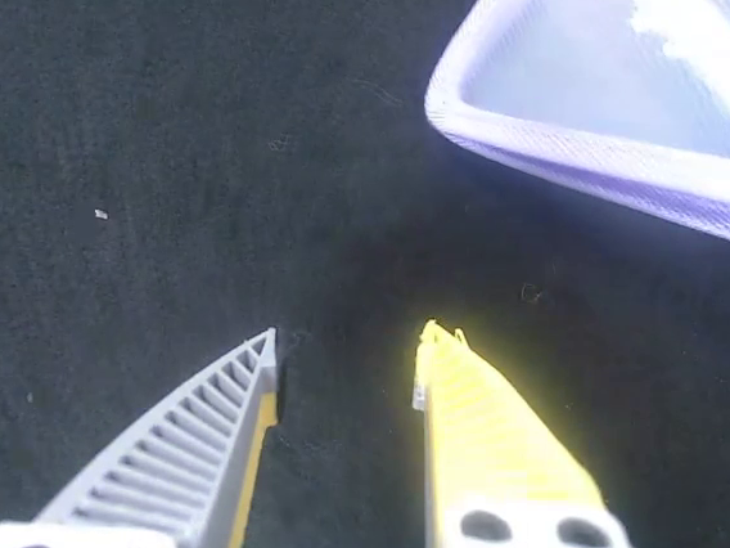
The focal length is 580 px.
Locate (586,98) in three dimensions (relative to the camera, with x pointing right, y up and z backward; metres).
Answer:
(0.076, 0.061, -0.203)

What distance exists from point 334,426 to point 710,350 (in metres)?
0.128

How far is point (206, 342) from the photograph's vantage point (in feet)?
0.610

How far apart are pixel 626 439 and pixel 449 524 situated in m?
0.139

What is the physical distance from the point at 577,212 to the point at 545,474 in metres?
0.136

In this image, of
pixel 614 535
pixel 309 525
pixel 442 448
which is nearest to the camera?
pixel 614 535

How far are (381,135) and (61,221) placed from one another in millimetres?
110

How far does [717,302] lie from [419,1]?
149 millimetres

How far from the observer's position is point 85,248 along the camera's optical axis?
0.187 metres

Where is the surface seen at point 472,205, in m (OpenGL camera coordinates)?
(0.037, 0.024, -0.202)

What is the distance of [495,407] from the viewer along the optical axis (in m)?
0.106

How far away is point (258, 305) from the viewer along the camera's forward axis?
19.0 cm

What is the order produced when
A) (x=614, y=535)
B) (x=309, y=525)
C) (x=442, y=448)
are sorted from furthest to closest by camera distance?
1. (x=309, y=525)
2. (x=442, y=448)
3. (x=614, y=535)

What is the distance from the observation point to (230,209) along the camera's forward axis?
0.193 meters

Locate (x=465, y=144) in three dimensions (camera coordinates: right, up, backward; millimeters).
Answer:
(35, 45, -201)

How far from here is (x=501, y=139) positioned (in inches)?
7.37

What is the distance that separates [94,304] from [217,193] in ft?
0.173

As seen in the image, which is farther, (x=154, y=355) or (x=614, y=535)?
(x=154, y=355)

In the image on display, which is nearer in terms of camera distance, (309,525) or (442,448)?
(442,448)

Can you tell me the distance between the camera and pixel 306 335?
0.190 meters

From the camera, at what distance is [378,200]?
19.9 centimetres

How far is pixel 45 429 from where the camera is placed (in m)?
0.177
